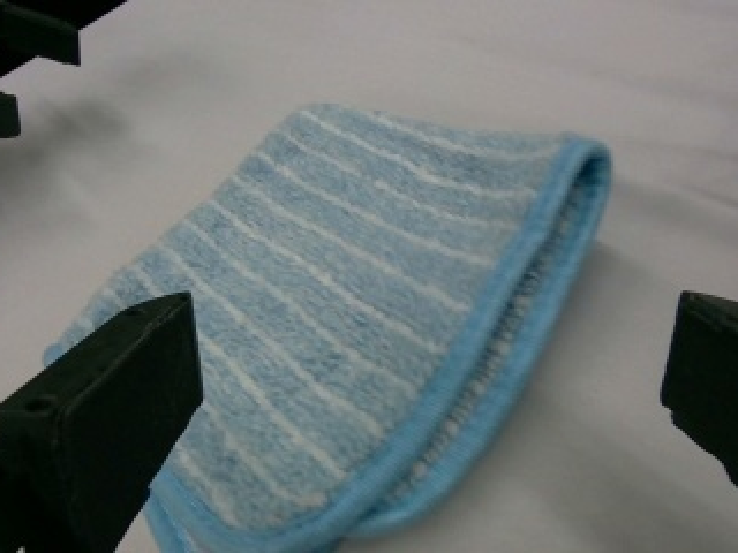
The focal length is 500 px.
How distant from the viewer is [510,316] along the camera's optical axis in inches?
5.44

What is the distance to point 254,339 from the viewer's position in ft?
0.536

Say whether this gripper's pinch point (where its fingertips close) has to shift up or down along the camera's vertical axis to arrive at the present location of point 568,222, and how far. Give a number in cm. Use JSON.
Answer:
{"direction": "up", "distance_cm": 2.2}

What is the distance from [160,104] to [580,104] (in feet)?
0.859

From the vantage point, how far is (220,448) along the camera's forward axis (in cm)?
14.8

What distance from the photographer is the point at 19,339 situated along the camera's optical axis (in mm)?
232

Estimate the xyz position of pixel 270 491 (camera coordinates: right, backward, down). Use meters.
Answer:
(-0.026, -0.134, 0.057)

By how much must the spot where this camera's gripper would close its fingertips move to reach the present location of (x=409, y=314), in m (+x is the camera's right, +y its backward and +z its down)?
(0.000, -0.036, 0.005)

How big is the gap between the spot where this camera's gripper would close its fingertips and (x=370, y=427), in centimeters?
4.1

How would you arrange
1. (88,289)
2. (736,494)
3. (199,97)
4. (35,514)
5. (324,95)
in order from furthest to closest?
(199,97) → (324,95) → (88,289) → (736,494) → (35,514)

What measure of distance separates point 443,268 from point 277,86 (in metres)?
0.204

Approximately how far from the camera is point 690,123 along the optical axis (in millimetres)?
190

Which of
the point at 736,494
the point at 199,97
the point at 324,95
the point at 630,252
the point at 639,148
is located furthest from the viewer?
the point at 199,97

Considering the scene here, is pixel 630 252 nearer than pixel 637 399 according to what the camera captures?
No

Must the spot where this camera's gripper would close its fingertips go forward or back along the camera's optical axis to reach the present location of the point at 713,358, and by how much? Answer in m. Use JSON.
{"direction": "back", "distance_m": 0.035}

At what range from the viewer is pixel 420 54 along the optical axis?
27.7cm

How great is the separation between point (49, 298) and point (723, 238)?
11.13 inches

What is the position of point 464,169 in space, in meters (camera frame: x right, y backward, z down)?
(0.033, -0.171, -0.037)

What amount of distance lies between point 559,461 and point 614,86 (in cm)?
16.6

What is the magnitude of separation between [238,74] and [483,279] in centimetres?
25.8

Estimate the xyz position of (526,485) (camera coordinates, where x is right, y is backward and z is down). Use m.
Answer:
(0.043, -0.133, 0.056)

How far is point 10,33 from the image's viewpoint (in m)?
0.309

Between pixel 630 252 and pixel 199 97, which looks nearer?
pixel 630 252

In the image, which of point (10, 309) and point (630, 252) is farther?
point (10, 309)

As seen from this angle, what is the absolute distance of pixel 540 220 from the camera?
0.448 feet

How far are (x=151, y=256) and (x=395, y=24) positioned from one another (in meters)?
0.209

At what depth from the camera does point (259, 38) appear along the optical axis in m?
0.351
